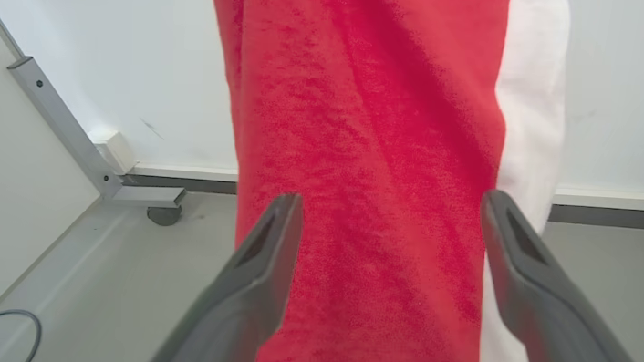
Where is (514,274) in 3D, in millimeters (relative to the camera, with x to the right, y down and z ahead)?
(39, 19, 85)

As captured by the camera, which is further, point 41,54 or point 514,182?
point 41,54

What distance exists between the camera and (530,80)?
0.16 m

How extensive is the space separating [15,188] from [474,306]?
0.93 meters

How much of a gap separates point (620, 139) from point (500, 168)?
541 mm

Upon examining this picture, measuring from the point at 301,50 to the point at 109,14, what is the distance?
0.82 meters

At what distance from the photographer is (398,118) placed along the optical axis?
15.7cm

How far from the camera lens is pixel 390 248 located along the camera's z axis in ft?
0.52

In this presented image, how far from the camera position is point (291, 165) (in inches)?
6.28

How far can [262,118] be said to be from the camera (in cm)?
15.7

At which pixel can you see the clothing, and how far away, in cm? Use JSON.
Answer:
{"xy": [370, 104], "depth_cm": 15.7}

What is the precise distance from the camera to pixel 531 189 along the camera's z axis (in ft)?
0.51

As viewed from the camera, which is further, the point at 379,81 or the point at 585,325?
the point at 379,81

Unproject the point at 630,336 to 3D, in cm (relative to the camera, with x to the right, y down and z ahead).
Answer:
(40.0, 20.4, 50.6)

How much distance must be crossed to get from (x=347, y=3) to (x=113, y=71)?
0.89 meters

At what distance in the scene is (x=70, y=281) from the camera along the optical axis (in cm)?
96.1

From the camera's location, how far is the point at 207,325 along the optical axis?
0.08m

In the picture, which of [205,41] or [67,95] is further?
[67,95]
